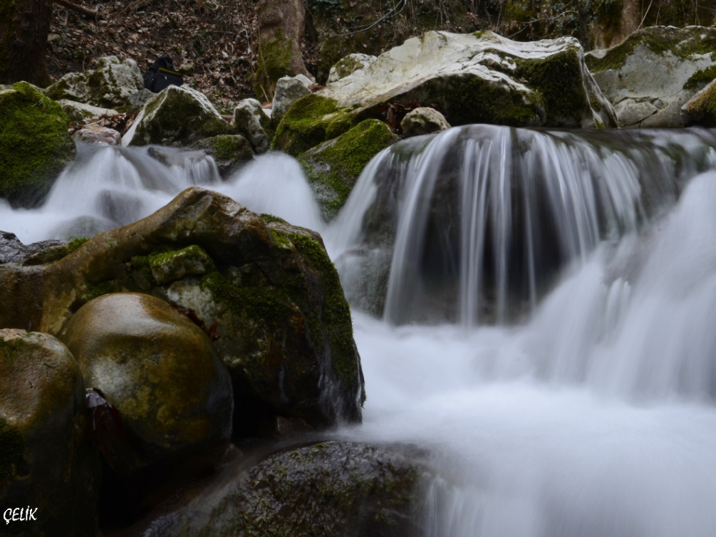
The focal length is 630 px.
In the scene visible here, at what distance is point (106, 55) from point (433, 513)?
1252cm

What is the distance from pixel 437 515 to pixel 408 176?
12.5 ft

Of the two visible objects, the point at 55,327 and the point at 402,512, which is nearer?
the point at 402,512

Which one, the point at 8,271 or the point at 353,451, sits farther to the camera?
the point at 8,271

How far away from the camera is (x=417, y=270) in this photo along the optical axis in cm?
526

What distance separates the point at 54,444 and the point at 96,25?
45.3 ft

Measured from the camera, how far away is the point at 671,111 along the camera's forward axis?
7.73 meters

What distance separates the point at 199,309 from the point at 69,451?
855 mm

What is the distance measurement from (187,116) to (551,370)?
5.85 meters

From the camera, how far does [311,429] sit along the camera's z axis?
2898 mm

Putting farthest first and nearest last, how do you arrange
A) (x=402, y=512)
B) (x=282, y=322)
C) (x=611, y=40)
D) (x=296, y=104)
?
(x=611, y=40) → (x=296, y=104) → (x=282, y=322) → (x=402, y=512)

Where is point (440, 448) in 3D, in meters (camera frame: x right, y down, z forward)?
(0.37, 0.80, 2.80)

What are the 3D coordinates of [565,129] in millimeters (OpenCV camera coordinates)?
(2065, -1380, 6290)

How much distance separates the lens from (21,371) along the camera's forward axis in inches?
78.9

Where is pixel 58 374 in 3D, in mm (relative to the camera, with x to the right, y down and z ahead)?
(-969, 342, 2040)

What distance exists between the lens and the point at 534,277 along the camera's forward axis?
499 cm

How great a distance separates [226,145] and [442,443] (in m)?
5.71

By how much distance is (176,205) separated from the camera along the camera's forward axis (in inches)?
111

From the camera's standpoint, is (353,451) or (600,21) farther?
(600,21)

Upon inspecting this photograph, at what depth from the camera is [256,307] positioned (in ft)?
9.15

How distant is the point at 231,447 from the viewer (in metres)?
2.57

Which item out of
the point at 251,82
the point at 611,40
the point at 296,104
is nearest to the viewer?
the point at 296,104

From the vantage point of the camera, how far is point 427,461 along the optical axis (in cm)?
260
